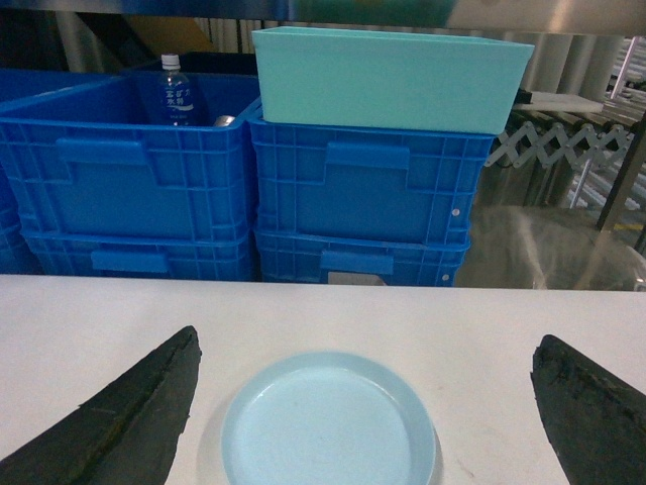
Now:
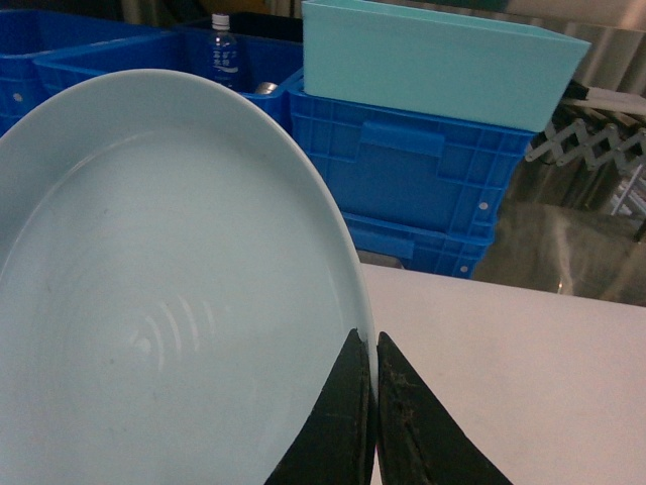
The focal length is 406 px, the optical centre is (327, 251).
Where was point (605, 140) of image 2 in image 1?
[554, 139]
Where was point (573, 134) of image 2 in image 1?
[525, 136]
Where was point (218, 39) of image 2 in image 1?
[169, 79]
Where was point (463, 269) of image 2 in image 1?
[445, 277]
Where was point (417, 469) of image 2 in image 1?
on the gripper
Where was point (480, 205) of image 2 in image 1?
[453, 212]
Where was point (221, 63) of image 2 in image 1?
[175, 102]
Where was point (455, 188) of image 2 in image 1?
[426, 198]
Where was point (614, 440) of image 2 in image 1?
hidden
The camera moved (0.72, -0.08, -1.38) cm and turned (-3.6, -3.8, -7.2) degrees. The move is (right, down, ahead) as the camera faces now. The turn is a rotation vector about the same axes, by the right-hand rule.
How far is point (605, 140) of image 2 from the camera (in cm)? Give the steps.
In image 1: (554, 139)
Lens distortion: small
Corrected for the turn = (554, 139) rotated by (3.6, 3.8, 7.2) degrees = (610, 139)
Disparity in x = 610 - 605 = 5 px, too small to triangulate
Estimated depth ≈ 140.2 cm
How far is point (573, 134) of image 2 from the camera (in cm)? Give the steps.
In image 1: (525, 136)
Lens distortion: small
Corrected for the turn = (525, 136) rotated by (3.6, 3.8, 7.2) degrees = (579, 132)
Disparity in x = 579 - 573 = 6 px, too small to triangulate
Estimated depth ≈ 140.5 cm
